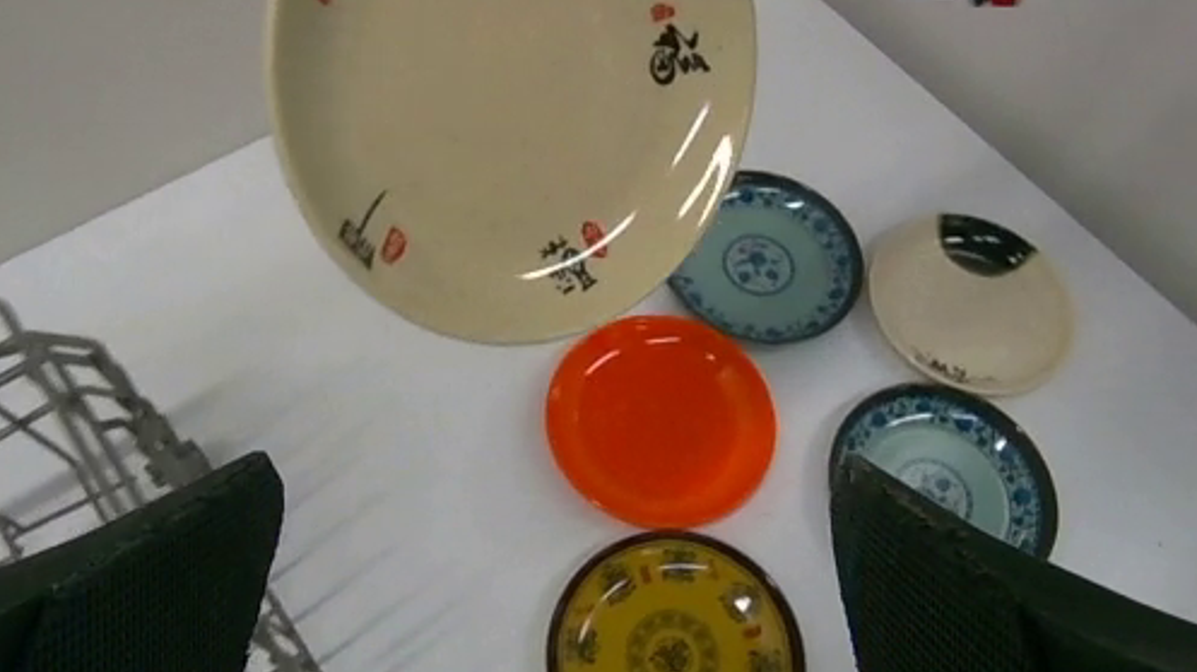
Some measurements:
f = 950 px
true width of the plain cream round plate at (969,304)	5.9 inches
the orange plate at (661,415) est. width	5.8 inches
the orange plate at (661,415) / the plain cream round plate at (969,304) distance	9.8 inches
